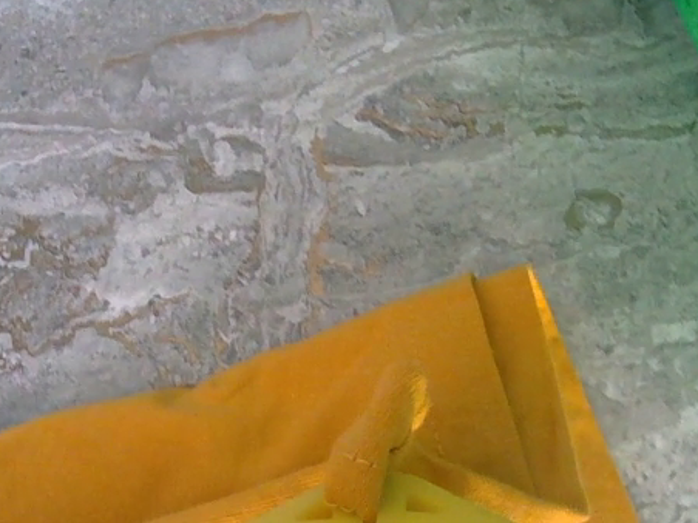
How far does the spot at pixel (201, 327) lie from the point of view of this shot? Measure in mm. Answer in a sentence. I'd estimate 173 mm.
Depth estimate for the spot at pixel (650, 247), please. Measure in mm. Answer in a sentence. I'd say 150 mm.
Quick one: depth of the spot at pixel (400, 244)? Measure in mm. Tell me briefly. Somewhere near 164 mm.
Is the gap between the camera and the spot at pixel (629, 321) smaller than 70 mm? No.
